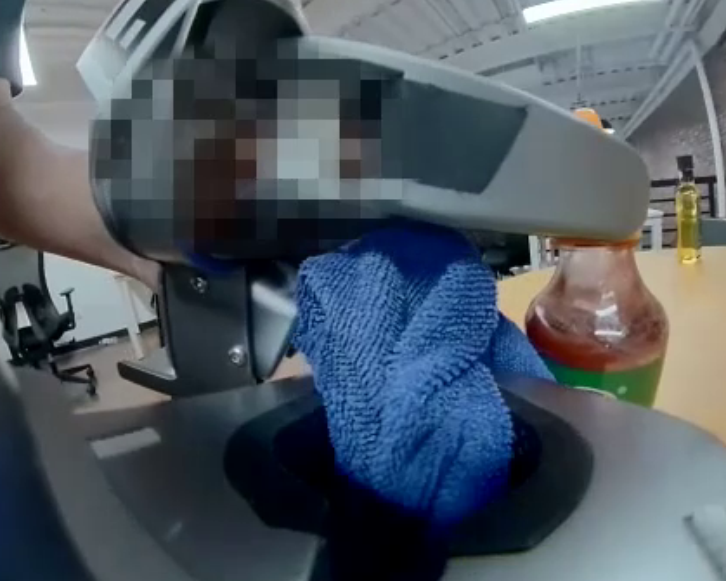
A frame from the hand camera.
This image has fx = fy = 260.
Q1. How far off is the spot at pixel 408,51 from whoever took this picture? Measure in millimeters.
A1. approx. 2361 millimeters

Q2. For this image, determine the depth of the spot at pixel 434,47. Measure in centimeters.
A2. approx. 225.4 centimeters

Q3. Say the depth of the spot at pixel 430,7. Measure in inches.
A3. approx. 61.5 inches

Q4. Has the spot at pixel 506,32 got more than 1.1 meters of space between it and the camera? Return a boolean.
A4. true

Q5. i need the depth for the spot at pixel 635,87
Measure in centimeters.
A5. approx. 198.1 centimeters

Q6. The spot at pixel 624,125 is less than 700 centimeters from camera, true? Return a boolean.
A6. true

